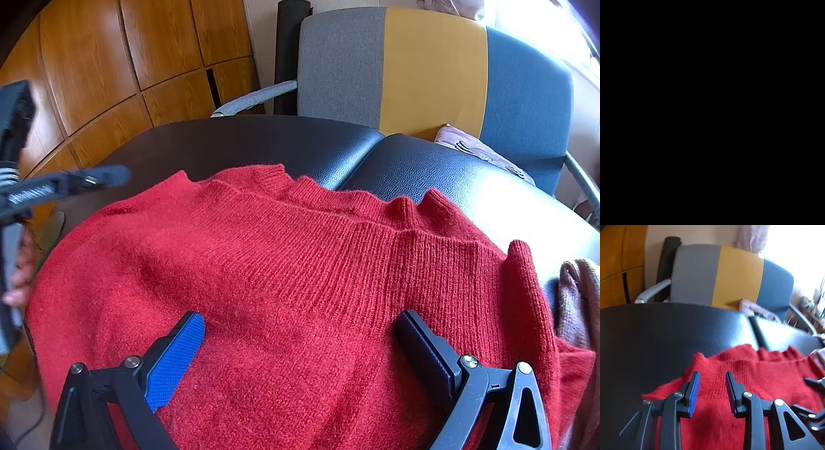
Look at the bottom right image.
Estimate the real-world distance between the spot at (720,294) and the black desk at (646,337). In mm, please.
The 3D distance between the spot at (720,294) and the black desk at (646,337) comes to 754 millimetres.
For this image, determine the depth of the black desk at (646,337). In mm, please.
The black desk at (646,337) is at a depth of 250 millimetres.
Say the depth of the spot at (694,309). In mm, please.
The camera sees the spot at (694,309) at a depth of 379 millimetres.
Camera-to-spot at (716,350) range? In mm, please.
Seen from the camera, the spot at (716,350) lies at a depth of 254 millimetres.
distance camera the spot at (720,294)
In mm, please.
From where the picture was taken, the spot at (720,294) is about 861 millimetres away.
